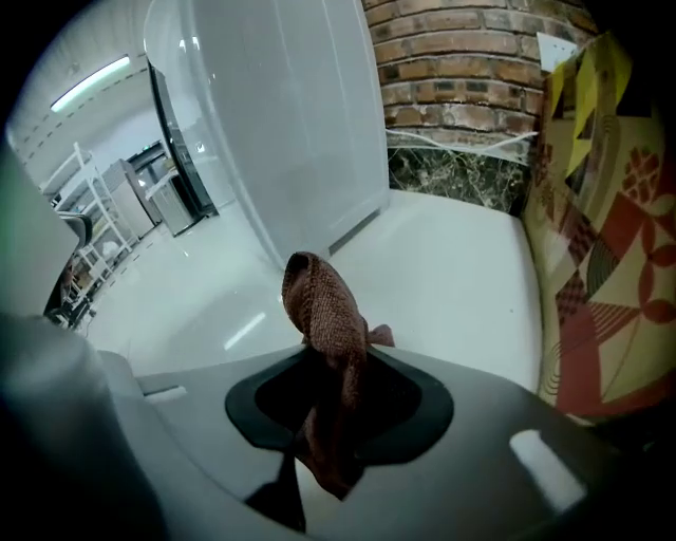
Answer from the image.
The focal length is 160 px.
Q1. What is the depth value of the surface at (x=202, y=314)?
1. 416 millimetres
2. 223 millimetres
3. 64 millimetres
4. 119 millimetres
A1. 2

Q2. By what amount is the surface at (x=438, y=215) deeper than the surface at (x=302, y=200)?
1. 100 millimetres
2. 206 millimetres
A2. 1

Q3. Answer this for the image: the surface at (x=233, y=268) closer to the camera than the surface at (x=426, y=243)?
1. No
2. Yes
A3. 1

